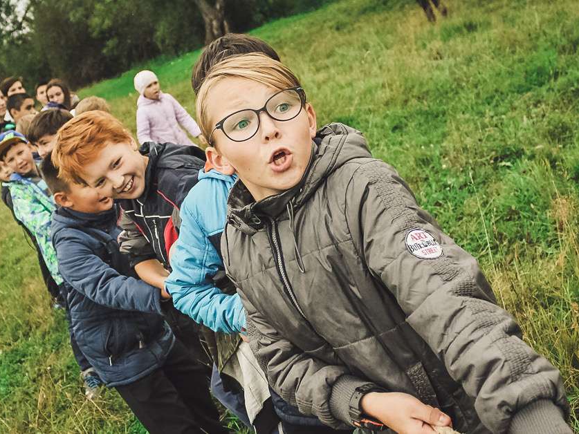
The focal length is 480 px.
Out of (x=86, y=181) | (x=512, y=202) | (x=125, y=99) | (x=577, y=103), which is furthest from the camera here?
(x=125, y=99)

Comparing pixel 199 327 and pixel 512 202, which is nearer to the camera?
pixel 199 327

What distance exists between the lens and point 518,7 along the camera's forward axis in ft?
26.6

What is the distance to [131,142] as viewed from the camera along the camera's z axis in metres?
2.61

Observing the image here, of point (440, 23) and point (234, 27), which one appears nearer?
point (440, 23)

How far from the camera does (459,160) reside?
4480 millimetres

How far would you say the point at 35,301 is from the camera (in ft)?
19.2

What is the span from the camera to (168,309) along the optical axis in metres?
2.59

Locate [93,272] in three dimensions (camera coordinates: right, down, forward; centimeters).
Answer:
(-112, 32, 267)

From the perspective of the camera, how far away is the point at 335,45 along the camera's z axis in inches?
441

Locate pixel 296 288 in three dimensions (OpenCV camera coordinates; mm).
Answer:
(19, 208, 1381)

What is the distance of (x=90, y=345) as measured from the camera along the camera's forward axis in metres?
2.80

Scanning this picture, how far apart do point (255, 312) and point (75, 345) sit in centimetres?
285

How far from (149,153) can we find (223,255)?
103cm

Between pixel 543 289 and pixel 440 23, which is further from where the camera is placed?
pixel 440 23

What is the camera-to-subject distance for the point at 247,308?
1607 millimetres

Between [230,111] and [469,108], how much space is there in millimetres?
4565

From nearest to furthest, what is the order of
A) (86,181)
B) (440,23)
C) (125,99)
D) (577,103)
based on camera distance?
(86,181), (577,103), (440,23), (125,99)

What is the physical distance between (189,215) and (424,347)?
42.5 inches

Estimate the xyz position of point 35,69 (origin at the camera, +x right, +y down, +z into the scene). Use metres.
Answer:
(-21.80, -12.67, 40.26)

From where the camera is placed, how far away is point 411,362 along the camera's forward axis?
129 centimetres

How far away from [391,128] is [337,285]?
475 cm

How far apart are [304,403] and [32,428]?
3325mm
